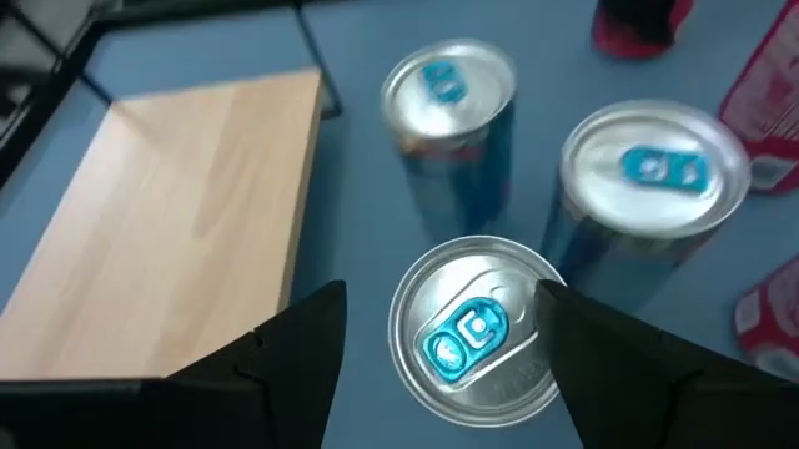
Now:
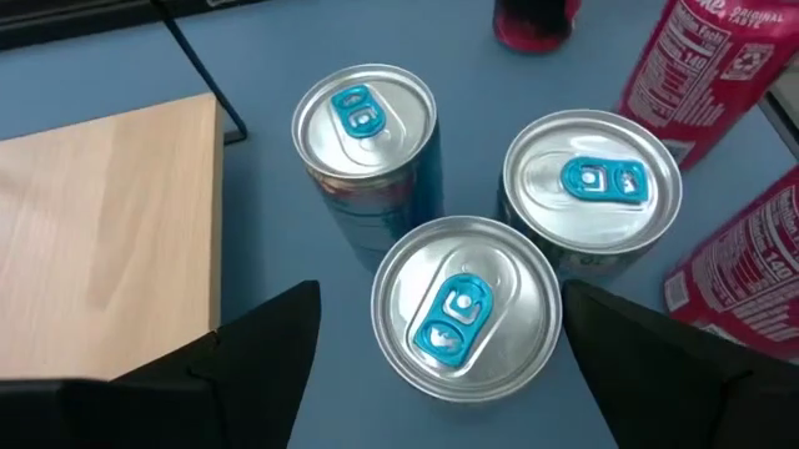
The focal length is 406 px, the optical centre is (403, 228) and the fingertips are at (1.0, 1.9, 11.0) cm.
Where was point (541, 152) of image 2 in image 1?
[606, 137]
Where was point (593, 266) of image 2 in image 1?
[645, 249]
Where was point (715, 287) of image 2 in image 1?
[791, 307]
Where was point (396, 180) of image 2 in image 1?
[465, 145]
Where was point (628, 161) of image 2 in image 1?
[692, 154]
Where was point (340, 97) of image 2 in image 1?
[428, 68]
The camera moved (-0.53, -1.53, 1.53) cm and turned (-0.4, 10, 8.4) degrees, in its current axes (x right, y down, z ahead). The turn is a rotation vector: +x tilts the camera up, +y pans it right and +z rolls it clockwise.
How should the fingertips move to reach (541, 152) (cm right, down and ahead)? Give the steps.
Match in image 1: (606, 137)
Lens distortion: small
With the camera's turn undone = (606, 137) rotated by (0.4, -10, -8.4) degrees = (510, 118)
Parallax in y = 118 - 152 = -34 px
Pixels from centre = 118 - 228 = -110 px
Depth = (focal length × move down - pixels from centre × move ahead) / parallax = (406 × (-1.53) - (-110) × 1.53) / (-34) = (-621.18 - (-168.3)) / (-34) = -452.88 / (-34) = 13.3 cm
Right of the camera = (x - centre x) × depth / focal length = (541 - 403) × 13.3 / 406 = 4.5 cm
Down from the camera = (y - centre y) × depth / focal length = (152 - 228) × 13.3 / 406 = -2.5 cm
From the fingertips = (right, down, depth) - fingertips = (4.5, -2.5, 13.3) - (1.0, 1.9, 11.0) = (3.5, -4.4, 2.3) cm
Between the fingers? no
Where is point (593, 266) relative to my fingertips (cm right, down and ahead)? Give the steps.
Match in image 1: (645, 249)
Lens distortion: small
With the camera's turn undone = (645, 249) rotated by (0.4, -10, -8.4) degrees = (558, 217)
Parallax in y = 217 - 266 = -49 px
Pixels from centre = 217 - 228 = -11 px
Depth = (focal length × move down - pixels from centre × move ahead) / parallax = (406 × (-1.53) - (-11) × 1.53) / (-49) = (-621.18 - (-16.83)) / (-49) = -604.35 / (-49) = 12.3 cm
Right of the camera = (x - centre x) × depth / focal length = (593 - 403) × 12.3 / 406 = 5.8 cm
Down from the camera = (y - centre y) × depth / focal length = (266 - 228) × 12.3 / 406 = 1.2 cm
From the fingertips = (right, down, depth) - fingertips = (5.8, 1.2, 12.3) - (1.0, 1.9, 11.0) = (4.8, -0.7, 1.3) cm
Between the fingers? no
